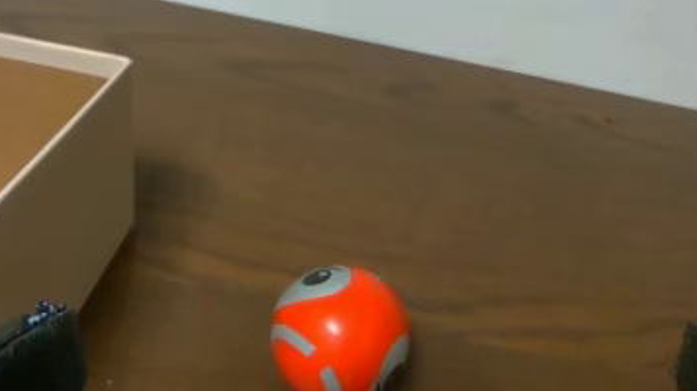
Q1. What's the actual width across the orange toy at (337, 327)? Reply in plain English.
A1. Looks like 5.6 cm.

